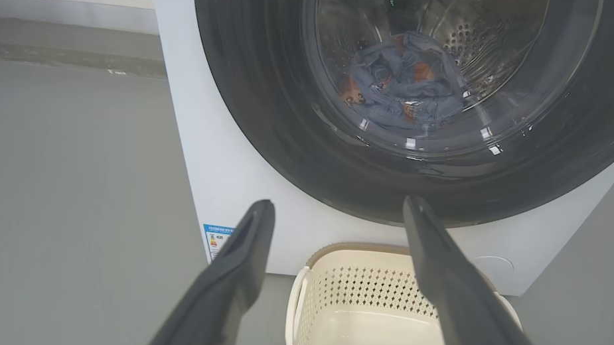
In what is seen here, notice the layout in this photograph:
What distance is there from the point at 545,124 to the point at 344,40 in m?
0.25

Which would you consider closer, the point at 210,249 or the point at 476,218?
the point at 476,218

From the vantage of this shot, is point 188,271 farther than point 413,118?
Yes

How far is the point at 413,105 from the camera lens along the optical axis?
0.42 m

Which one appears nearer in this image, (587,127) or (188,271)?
(587,127)

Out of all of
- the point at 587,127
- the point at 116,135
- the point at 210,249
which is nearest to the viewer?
the point at 587,127

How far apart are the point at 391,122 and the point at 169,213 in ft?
1.65

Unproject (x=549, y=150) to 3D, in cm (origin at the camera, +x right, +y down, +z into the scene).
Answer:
(27.1, -2.3, 33.0)

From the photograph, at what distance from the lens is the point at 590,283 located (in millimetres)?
573

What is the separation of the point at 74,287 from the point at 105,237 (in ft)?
0.33

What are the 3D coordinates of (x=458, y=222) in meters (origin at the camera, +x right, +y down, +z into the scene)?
(0.197, 0.067, 0.408)

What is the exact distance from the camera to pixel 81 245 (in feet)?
2.10

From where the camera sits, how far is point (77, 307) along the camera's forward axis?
55.4cm

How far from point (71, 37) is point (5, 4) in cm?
26.6

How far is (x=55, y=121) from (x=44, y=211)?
35.5cm

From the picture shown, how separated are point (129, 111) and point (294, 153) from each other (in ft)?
2.61

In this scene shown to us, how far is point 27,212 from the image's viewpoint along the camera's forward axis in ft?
2.27

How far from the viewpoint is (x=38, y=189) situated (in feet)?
2.43

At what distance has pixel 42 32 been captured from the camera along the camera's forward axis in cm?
113.7

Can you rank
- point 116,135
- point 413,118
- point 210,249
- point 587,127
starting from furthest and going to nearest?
point 116,135 → point 210,249 → point 413,118 → point 587,127

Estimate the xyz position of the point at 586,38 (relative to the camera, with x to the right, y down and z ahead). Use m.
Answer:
(0.278, -0.133, 0.278)

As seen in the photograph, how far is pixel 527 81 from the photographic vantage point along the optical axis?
0.35m

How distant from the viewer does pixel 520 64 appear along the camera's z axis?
1.157 feet
